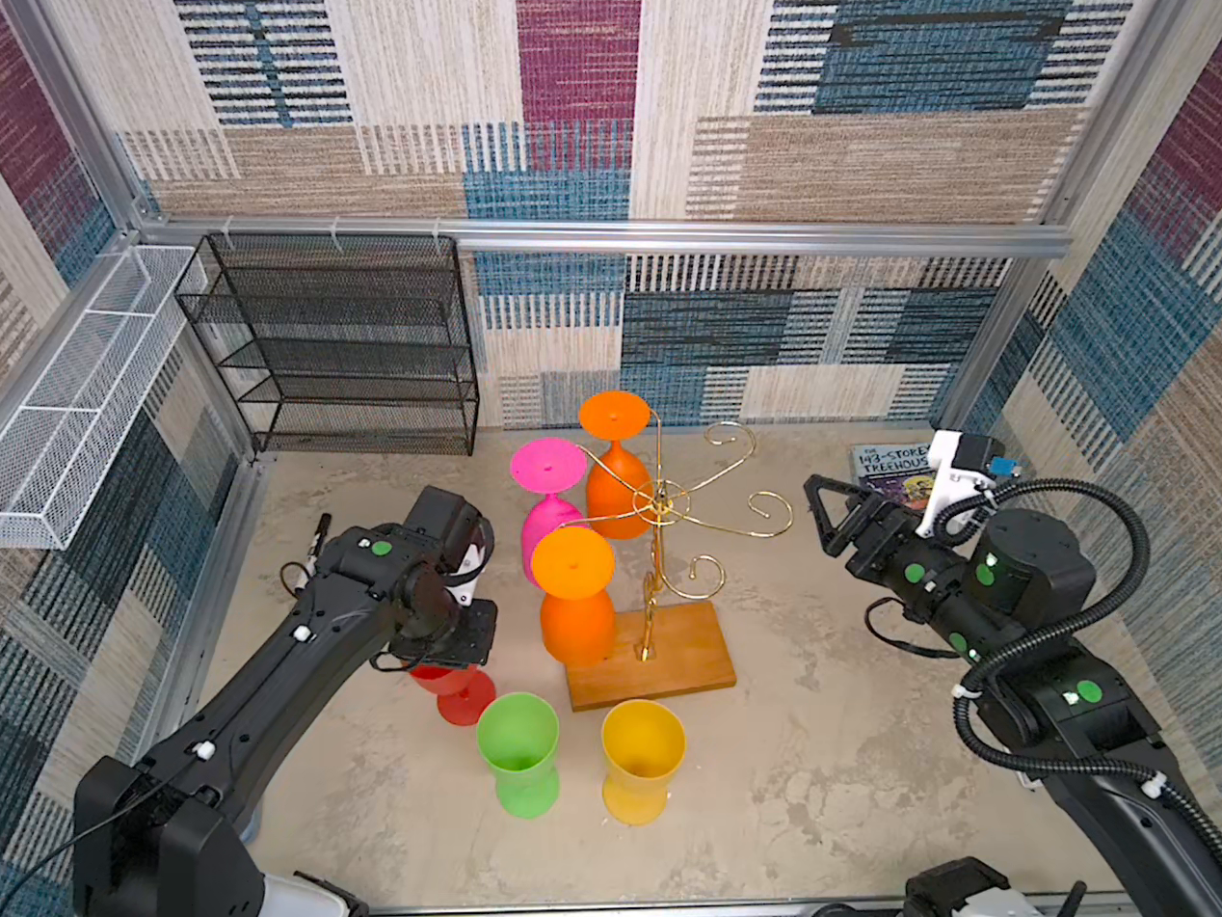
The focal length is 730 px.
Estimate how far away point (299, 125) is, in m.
0.868
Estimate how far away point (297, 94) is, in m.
0.839
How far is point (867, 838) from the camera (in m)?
0.831
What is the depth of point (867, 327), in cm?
113.3
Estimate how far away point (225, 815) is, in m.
0.412
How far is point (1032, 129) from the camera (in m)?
0.898
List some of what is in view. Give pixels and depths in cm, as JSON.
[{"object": "green plastic wine glass", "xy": [518, 733], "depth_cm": 79.3}, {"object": "yellow plastic wine glass", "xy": [644, 741], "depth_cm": 79.2}, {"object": "black wire shelf", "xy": [328, 344], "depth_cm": 112.5}, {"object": "white mesh basket", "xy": [36, 479], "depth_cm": 72.0}]
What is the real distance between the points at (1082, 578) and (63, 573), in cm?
96.7
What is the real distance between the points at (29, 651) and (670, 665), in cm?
72.4
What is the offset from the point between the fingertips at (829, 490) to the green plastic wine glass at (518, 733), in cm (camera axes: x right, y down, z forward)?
-29.9, 26.1, 10.6
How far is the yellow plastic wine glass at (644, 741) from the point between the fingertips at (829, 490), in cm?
33.2
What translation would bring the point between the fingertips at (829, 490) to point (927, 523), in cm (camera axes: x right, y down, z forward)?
4.5, 2.8, -9.8
